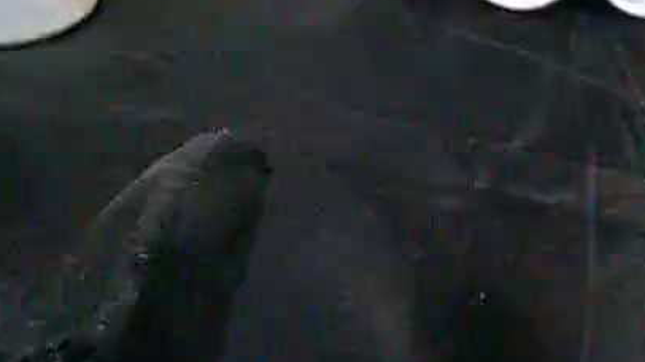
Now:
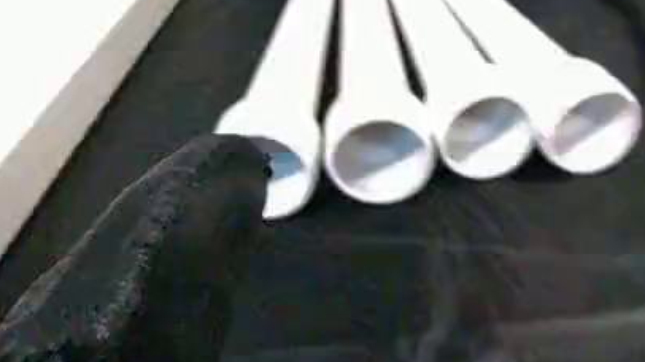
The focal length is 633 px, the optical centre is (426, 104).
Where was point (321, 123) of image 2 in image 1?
out of view
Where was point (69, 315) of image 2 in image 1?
on the gripper
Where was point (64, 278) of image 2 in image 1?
on the gripper
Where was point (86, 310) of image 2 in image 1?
on the gripper
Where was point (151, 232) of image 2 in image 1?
on the gripper
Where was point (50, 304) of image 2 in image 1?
on the gripper
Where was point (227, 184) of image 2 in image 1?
on the gripper
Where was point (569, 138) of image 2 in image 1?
out of view
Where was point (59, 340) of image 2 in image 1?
on the gripper
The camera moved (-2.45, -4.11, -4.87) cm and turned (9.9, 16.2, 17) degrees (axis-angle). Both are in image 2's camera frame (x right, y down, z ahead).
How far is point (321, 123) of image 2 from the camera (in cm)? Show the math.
In image 1: out of view, so can't triangulate
Depth by eye ≈ 39.2 cm
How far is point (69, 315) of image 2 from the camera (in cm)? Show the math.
In image 1: it moves with the camera, so can't triangulate
Depth by eye ≈ 6.0 cm
